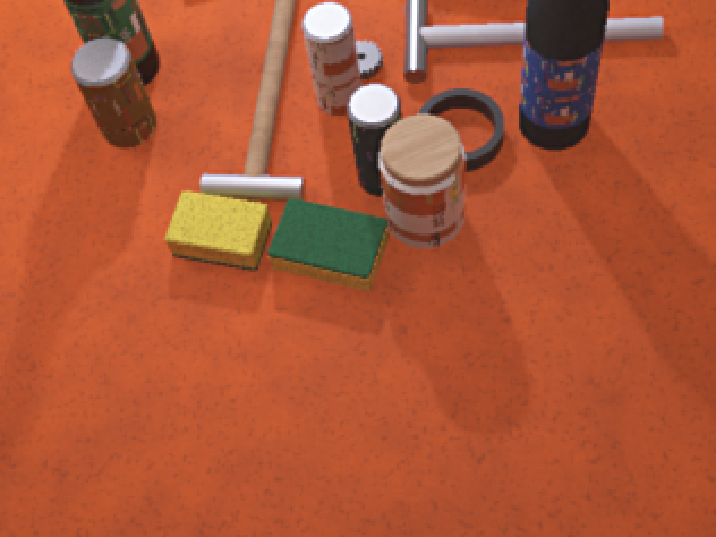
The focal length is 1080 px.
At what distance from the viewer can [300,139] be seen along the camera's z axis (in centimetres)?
120.6

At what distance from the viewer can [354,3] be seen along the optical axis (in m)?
1.293

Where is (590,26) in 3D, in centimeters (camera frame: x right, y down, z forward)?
(21.2, -22.2, 100.2)

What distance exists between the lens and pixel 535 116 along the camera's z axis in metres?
1.129

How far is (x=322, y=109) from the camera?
121.3 cm

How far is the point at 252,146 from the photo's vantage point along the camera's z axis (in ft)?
3.864

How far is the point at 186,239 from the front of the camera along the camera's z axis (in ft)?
3.652

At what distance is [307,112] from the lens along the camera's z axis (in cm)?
122.3

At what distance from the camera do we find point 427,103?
118.4 cm

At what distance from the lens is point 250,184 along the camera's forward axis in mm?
1152
